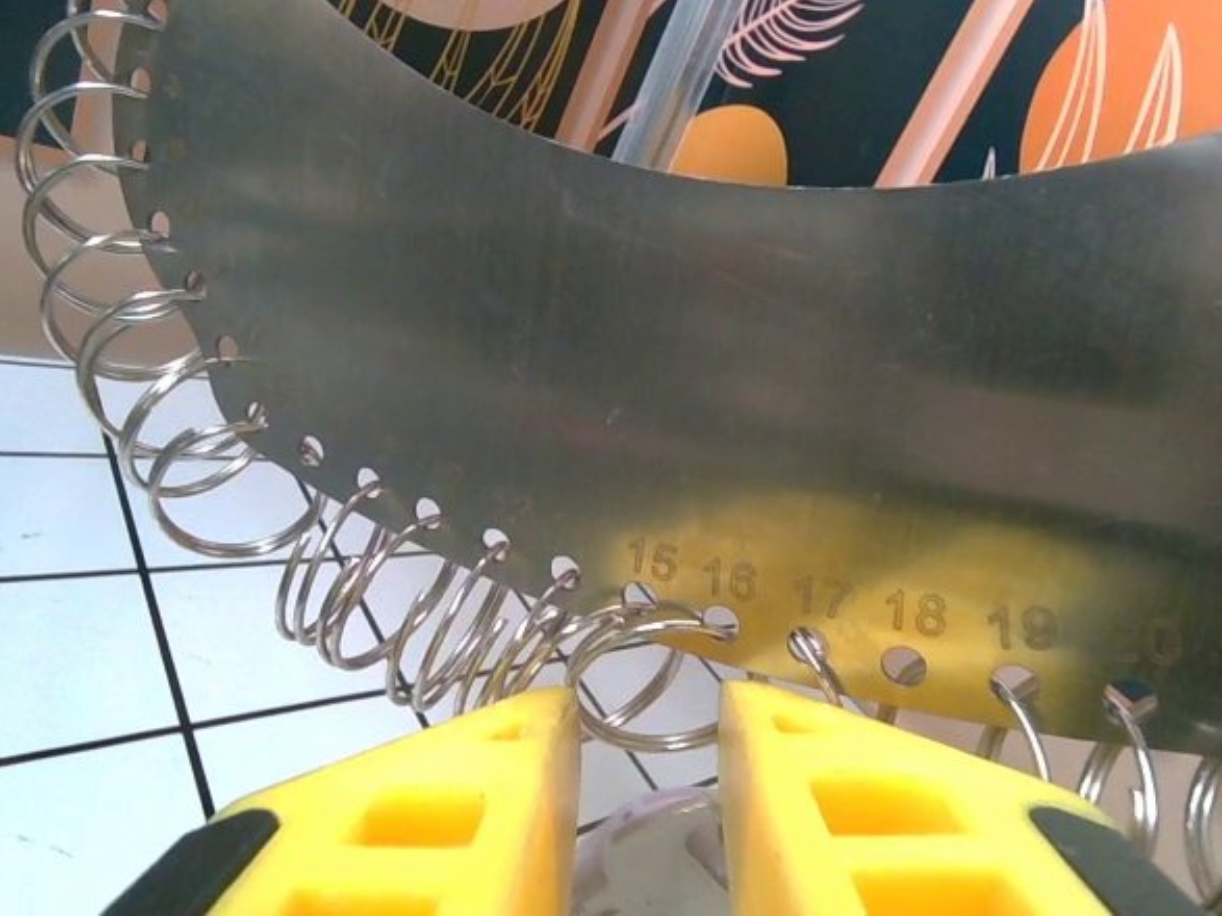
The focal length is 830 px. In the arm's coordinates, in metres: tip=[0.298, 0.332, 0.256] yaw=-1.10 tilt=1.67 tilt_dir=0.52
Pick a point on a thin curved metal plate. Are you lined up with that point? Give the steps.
Thin curved metal plate: pixel (760, 334)
Going straight down, the gripper lands at: (652, 728)
Gap right in the picture ≈ -0.008 m (as if seen from straight overhead; perspective puts the point's pixel right of the landing spot)
Gap up in the picture ≈ 0.009 m
Picture right, in the arm's axes = (cos(yaw), sin(yaw)) = (cos(-1.10), sin(-1.10)) = (0.454, -0.891)
Picture up, in the arm's axes = (-sin(yaw), cos(yaw)) = (0.891, 0.454)
Move = gap right * picture right + gap up * picture up = -0.008 * (0.454, -0.891) + 0.009 * (0.891, 0.454) = (0.004, 0.011) m
New position = tip + move = (0.298, 0.332) + (0.004, 0.011) = (0.302, 0.343) m
Distance to move = sqrt(0.004^2 + 0.011^2) = 0.012 m
Lined up (within 0.02 m)? 0.012 < 0.02, so yes
